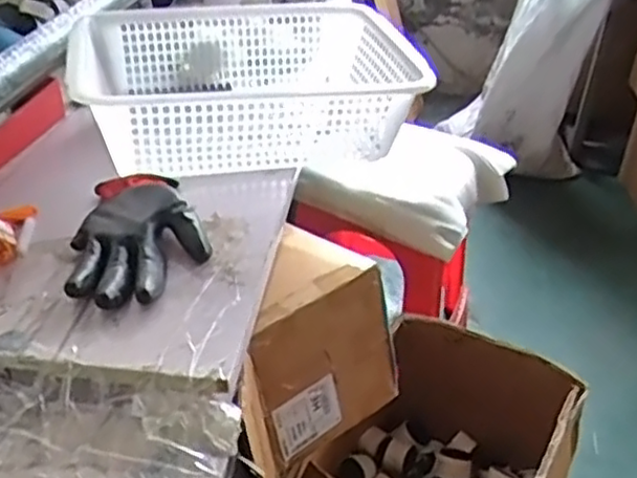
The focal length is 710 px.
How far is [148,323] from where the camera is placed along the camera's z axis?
60.4 centimetres

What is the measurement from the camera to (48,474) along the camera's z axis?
1.619 ft

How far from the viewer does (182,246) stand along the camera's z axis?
26.56 inches

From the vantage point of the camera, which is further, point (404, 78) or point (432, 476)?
point (432, 476)

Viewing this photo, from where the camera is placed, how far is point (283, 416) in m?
0.85

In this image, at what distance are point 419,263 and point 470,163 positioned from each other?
0.23 m

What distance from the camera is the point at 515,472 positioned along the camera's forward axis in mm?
1217

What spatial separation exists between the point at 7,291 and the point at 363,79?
1.782 feet

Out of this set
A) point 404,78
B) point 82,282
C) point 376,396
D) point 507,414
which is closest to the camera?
point 82,282

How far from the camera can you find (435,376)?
1.25 m

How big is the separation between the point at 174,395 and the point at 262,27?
2.077 ft

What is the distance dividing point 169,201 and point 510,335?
4.945 feet

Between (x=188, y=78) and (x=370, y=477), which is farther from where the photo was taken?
(x=370, y=477)

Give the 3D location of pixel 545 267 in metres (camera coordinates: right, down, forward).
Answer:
(0.591, 0.075, 1.855)

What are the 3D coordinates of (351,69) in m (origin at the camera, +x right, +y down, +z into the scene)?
(0.046, -0.234, 0.985)

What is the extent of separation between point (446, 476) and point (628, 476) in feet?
1.67

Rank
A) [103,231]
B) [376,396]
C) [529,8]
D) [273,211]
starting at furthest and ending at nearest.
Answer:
1. [529,8]
2. [376,396]
3. [273,211]
4. [103,231]

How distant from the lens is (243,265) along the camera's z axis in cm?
66.7

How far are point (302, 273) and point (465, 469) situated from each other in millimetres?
519

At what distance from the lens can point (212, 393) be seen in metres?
0.54

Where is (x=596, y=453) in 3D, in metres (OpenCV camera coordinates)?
(0.581, 0.448, 1.490)

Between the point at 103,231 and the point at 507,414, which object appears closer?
the point at 103,231

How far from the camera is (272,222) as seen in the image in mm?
733
